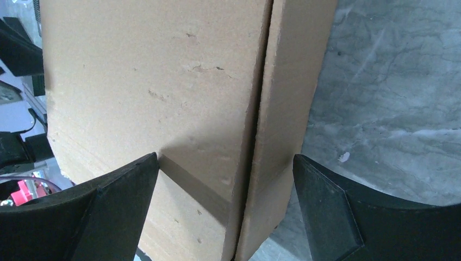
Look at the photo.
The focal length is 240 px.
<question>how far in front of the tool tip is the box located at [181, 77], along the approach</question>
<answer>19 mm</answer>
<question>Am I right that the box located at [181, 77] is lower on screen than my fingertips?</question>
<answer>no</answer>
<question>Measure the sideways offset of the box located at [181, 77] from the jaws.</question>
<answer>22 mm left</answer>
